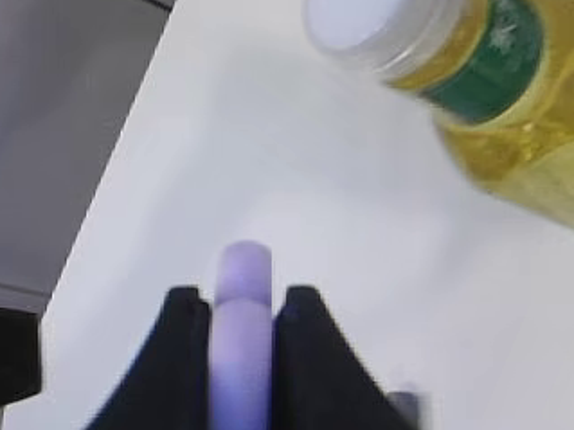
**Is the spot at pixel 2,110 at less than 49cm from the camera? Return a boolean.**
false

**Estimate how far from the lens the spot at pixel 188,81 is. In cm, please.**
66.6

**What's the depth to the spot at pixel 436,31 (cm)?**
22.9

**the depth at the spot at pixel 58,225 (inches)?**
47.5

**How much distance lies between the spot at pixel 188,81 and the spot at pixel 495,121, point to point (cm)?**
43.3

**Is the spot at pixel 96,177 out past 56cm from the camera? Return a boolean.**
true

